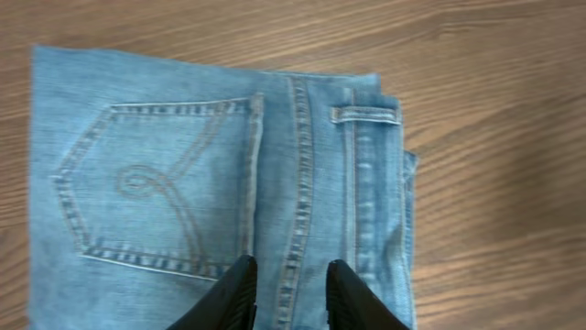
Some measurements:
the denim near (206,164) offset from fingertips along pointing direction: 0.163 meters
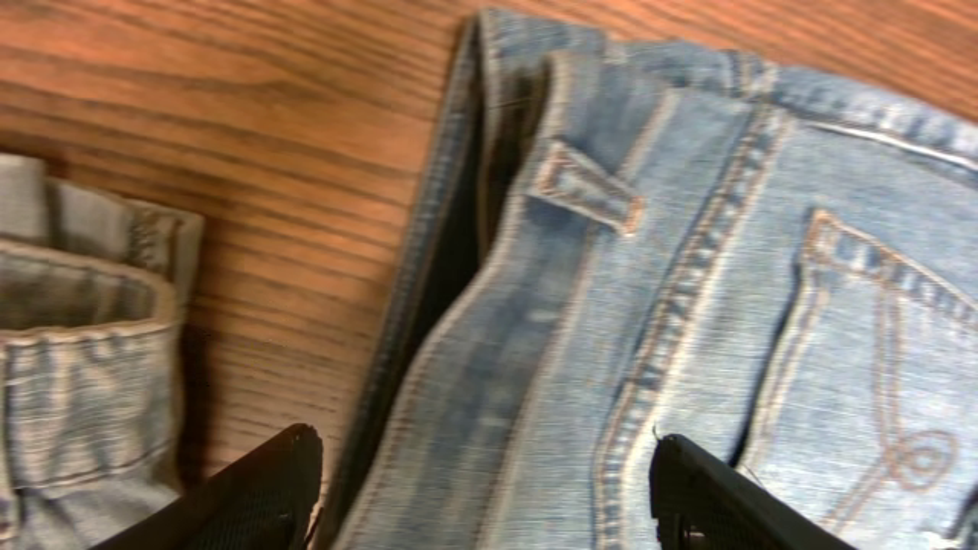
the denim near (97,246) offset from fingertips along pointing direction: 0.058 meters
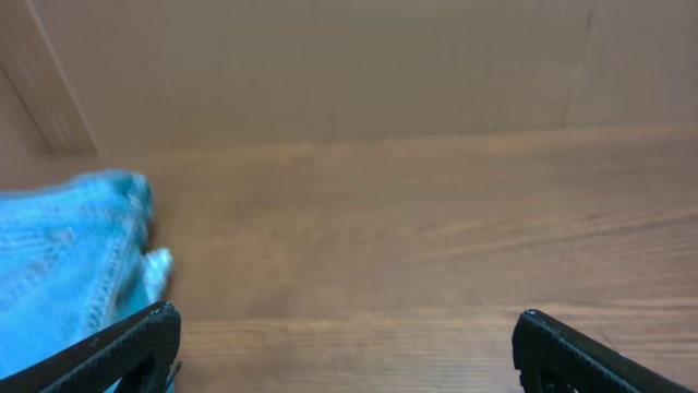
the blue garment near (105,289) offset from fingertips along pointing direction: 0.144 meters
